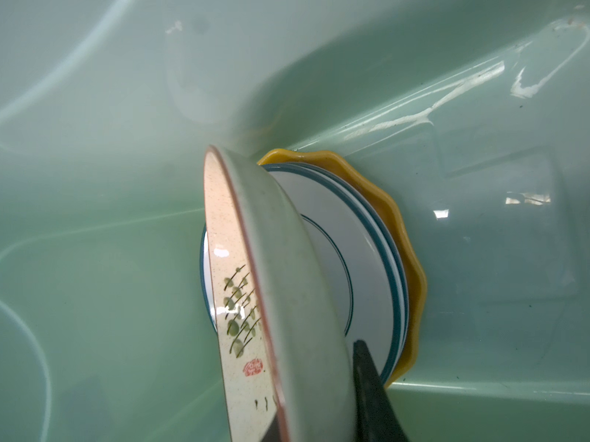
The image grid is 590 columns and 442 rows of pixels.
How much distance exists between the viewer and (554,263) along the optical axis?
0.123m

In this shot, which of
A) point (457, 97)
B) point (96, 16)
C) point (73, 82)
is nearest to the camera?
point (96, 16)

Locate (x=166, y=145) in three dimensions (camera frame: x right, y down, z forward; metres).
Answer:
(-0.078, -0.045, 0.167)

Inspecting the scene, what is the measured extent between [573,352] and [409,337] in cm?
9.2

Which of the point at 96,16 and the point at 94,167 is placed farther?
the point at 94,167

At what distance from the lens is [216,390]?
242mm

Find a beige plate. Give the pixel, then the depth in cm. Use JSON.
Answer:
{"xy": [235, 306], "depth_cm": 17.7}

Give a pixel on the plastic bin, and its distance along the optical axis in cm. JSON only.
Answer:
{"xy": [109, 153], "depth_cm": 16.4}

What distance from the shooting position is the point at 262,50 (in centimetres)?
10.1

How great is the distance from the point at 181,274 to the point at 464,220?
9.29 inches

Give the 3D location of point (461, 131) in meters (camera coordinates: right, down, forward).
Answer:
(0.104, -0.053, 0.140)

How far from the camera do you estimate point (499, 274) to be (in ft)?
0.457

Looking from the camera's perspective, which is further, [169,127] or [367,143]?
[367,143]

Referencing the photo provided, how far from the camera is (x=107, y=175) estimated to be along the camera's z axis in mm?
185

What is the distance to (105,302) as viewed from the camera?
0.201m

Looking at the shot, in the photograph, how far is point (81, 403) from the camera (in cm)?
18.3

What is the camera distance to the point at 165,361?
22.0cm

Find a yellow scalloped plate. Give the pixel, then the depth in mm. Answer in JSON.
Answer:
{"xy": [408, 249], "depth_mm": 146}

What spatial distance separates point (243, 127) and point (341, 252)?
0.322 feet

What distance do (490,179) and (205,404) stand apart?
0.278 m
